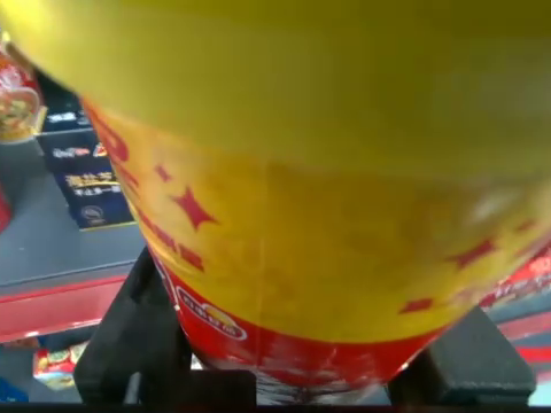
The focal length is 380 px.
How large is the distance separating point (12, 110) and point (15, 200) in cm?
9.5

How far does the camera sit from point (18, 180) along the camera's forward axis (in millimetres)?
347

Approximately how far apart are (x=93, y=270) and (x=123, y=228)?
4.4 centimetres

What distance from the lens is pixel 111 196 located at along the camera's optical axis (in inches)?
11.69

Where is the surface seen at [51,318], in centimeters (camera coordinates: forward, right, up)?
(29.4, -18.4, -9.2)

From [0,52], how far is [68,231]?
171 millimetres

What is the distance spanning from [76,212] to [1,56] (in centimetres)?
16.2

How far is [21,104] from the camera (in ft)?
1.17

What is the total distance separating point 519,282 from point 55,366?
2.604 feet

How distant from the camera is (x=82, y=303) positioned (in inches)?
11.74

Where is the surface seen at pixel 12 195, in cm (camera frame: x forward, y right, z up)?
(33.5, -24.8, 1.0)

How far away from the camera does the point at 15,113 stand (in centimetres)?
35.9

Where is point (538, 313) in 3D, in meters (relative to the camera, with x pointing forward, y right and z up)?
(0.785, 0.527, -0.216)

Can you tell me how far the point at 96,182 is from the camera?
0.28 meters

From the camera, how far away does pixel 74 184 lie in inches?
10.99

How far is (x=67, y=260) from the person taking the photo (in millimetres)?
297

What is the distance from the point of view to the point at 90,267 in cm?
29.6
